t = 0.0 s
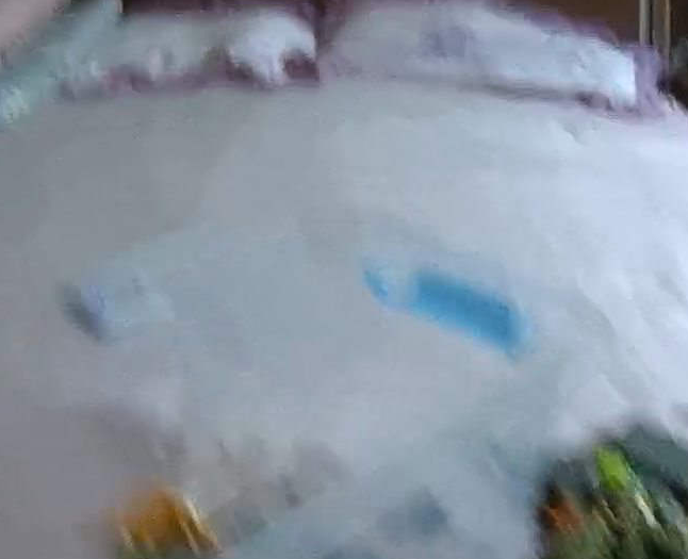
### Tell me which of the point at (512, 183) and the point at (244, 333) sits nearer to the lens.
the point at (244, 333)

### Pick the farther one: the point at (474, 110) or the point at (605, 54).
the point at (605, 54)

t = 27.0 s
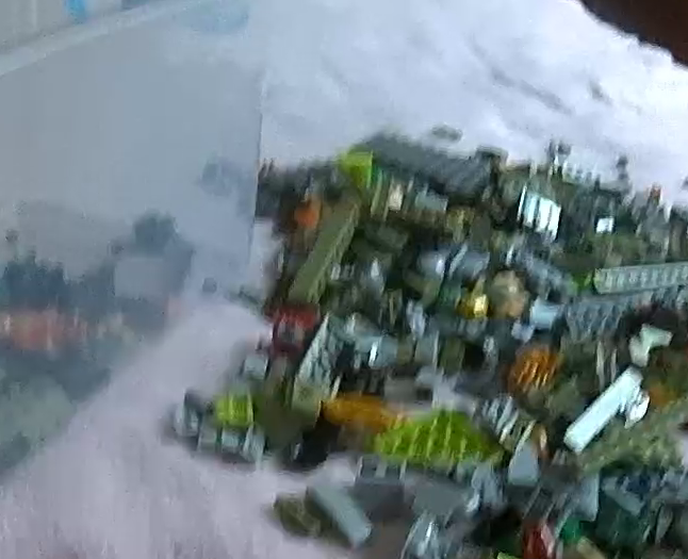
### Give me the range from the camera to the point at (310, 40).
about 0.731 m

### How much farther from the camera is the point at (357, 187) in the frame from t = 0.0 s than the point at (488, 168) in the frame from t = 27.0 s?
0.473 m

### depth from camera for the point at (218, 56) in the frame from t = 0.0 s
about 1.568 m

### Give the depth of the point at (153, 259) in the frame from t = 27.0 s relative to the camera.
about 0.293 m

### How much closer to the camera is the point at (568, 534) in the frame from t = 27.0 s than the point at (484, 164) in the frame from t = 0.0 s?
0.820 m

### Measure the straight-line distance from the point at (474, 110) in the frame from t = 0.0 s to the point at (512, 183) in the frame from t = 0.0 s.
about 0.420 m

